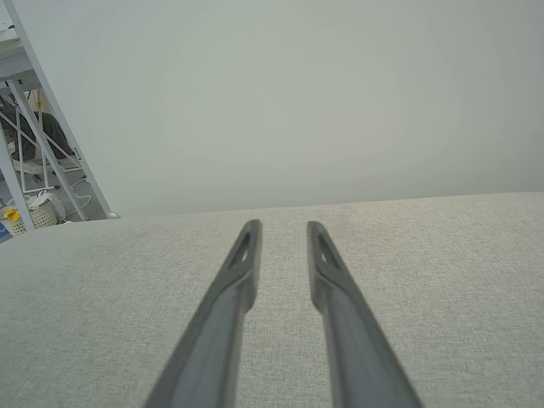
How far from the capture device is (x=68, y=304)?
12.29 inches

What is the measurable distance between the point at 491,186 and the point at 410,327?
1.453ft

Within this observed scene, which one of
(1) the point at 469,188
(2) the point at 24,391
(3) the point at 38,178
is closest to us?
(2) the point at 24,391

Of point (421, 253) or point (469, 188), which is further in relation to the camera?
point (469, 188)

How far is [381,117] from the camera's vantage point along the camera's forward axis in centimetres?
49.0

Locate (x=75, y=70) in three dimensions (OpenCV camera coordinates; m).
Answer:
(-0.403, -0.274, 0.561)

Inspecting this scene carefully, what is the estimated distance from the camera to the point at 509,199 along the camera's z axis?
36.0cm

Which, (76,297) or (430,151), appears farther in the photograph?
(430,151)

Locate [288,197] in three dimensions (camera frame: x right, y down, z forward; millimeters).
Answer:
(35, -14, 597)

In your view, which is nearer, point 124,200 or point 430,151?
point 430,151

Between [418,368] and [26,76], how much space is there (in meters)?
1.440

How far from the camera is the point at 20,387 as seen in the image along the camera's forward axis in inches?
8.95

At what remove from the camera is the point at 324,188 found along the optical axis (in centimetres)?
57.2

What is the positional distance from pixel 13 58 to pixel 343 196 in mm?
998

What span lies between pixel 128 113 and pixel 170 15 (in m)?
0.210

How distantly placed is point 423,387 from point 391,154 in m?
0.414

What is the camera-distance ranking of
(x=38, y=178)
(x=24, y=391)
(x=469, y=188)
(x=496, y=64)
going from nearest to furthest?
(x=24, y=391) → (x=496, y=64) → (x=469, y=188) → (x=38, y=178)

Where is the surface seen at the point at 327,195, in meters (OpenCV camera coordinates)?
(0.114, -0.018, 0.577)

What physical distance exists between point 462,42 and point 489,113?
0.414 feet

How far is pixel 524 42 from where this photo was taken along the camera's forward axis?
1.304ft

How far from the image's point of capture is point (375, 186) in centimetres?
55.0

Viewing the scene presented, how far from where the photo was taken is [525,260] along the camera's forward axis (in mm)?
264

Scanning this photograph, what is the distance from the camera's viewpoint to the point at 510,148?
476 millimetres
